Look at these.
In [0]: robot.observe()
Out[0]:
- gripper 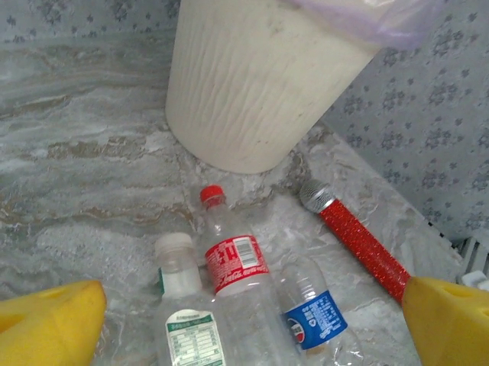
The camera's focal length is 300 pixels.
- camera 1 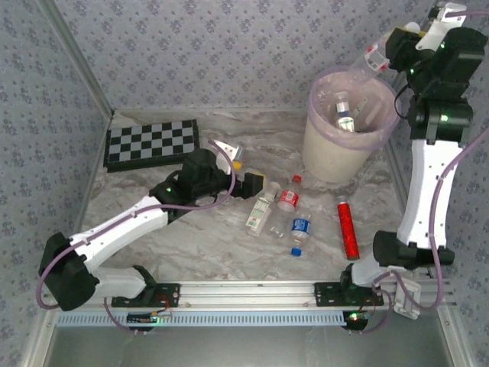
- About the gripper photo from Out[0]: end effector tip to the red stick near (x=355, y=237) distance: 374 mm
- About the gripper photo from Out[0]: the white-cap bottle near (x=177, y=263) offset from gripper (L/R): 74 mm to the left
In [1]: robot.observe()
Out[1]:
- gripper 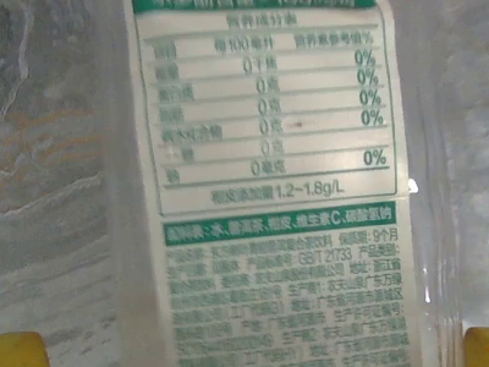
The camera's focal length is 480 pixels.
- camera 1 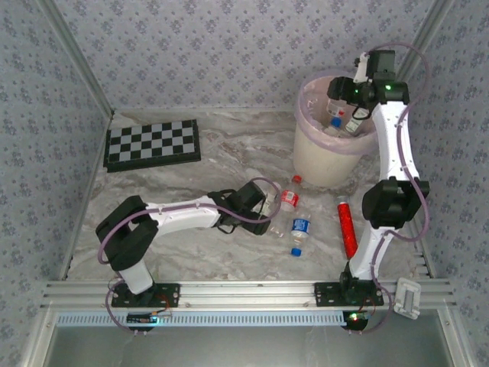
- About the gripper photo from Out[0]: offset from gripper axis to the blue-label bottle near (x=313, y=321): 65 mm to the right, 191 mm down
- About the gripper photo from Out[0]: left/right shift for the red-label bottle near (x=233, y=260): 19 mm to the left
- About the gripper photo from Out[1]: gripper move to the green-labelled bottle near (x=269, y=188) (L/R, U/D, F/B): 3 mm to the right, 38 mm up, 2 mm back
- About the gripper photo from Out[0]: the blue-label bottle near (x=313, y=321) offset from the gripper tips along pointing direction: 149 mm
